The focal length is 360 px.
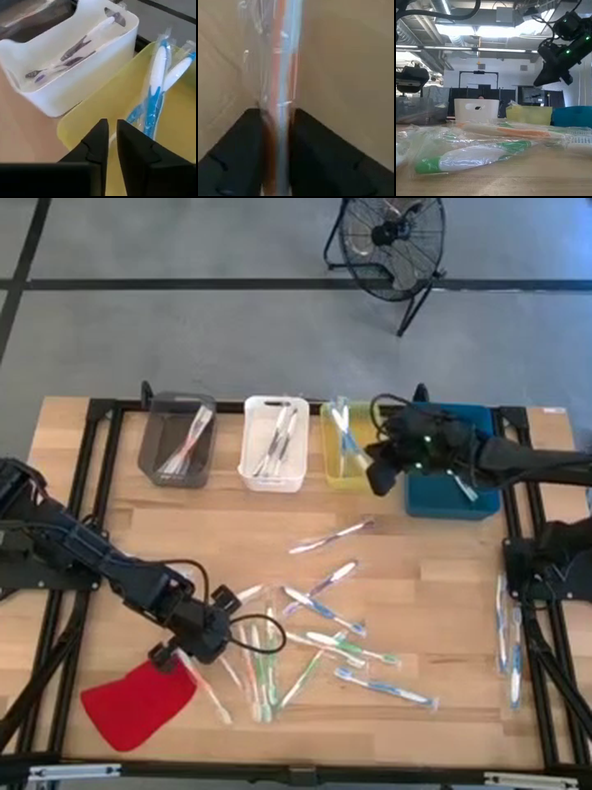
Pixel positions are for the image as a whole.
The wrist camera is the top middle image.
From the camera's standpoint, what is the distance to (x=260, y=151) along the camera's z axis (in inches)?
3.11

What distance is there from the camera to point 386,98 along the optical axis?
0.11 meters

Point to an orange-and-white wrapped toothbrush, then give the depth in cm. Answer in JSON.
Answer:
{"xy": [277, 25], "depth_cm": 10.6}

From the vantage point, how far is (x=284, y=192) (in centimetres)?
10.4

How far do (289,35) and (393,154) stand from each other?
0.151 feet

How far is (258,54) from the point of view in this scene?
106 mm

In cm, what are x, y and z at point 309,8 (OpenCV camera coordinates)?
(0.4, -2.7, 10.8)

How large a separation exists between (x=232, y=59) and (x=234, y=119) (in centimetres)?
1.8

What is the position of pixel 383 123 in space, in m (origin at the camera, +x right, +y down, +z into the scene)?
(0.025, 0.007, 0.112)

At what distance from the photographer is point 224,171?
0.07 m

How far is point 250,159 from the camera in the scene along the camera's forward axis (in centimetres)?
7.3

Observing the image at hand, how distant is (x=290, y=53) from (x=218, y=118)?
0.03m

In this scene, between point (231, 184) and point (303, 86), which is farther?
point (303, 86)

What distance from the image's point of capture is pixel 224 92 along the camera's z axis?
0.349ft

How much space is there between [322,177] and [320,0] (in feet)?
0.18

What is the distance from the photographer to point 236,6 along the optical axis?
104 millimetres
